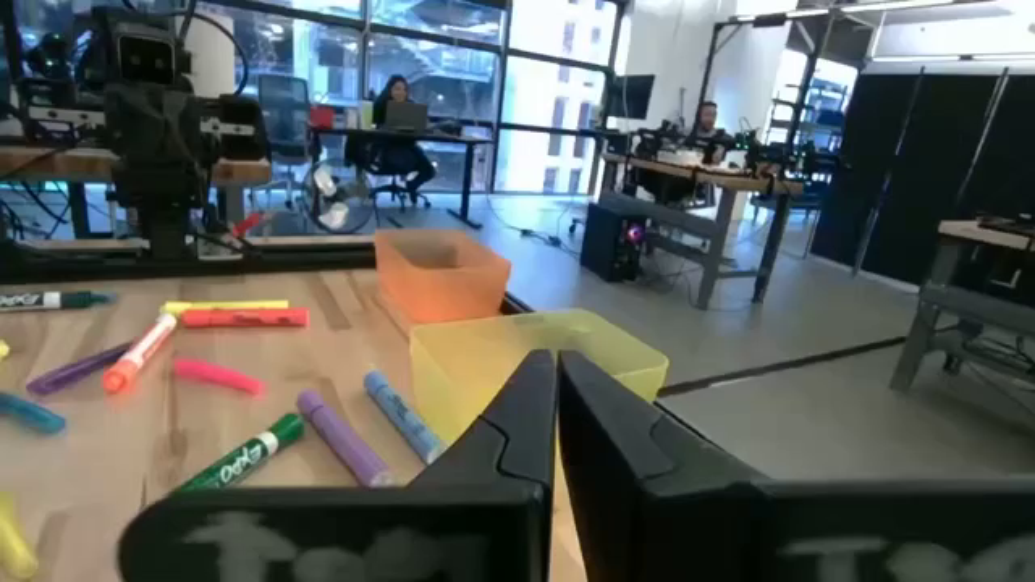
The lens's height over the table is 252 mm.
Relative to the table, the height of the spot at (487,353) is 35 mm.
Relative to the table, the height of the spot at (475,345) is 45 mm.
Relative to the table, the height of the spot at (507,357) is 29 mm.
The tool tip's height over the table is 200 mm.
